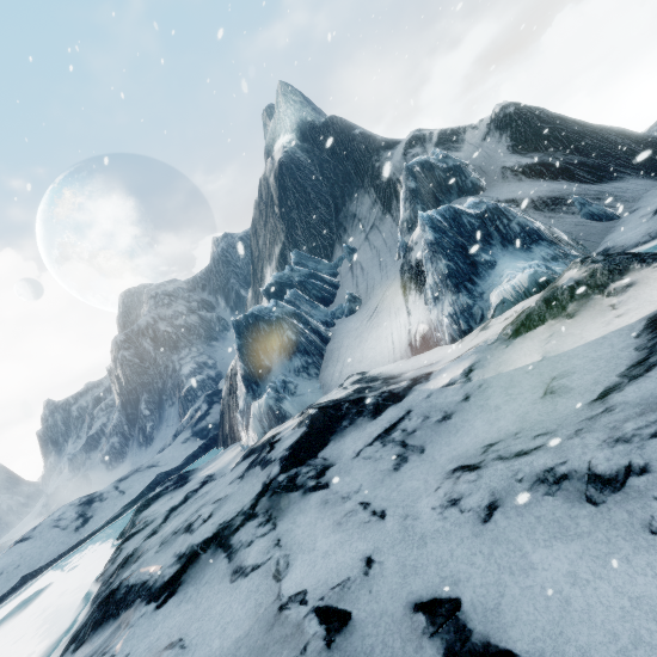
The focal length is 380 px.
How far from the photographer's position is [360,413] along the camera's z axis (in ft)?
38.2

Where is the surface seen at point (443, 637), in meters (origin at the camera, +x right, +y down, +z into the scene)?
(1.15, 3.09, 3.64)

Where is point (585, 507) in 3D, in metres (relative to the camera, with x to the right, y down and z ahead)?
(2.94, 2.05, 4.22)

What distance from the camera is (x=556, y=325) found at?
31.9 ft

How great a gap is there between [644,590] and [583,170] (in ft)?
87.7

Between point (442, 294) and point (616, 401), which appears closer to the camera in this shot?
point (616, 401)

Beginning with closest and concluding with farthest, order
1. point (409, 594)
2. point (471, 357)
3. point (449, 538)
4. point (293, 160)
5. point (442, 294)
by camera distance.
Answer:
1. point (409, 594)
2. point (449, 538)
3. point (471, 357)
4. point (442, 294)
5. point (293, 160)

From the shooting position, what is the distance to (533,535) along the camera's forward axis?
4328 millimetres

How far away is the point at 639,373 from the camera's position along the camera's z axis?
5.77m

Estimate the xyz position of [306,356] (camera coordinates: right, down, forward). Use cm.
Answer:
(-140, 182, 2412)

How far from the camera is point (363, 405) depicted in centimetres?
1204

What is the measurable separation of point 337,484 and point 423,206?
21.6 metres

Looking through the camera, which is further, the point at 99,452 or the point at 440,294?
the point at 99,452

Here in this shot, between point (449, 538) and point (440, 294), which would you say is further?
point (440, 294)

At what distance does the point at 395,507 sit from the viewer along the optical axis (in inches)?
254

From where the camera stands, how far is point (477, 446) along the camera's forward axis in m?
7.04

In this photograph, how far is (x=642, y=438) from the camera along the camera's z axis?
14.7 feet

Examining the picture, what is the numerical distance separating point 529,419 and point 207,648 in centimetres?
656

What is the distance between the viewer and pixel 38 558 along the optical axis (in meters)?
29.3

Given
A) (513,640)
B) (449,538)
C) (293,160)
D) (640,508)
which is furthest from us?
(293,160)

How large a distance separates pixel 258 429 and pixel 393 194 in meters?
23.7

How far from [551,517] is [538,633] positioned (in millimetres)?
1429

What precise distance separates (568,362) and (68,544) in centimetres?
3791
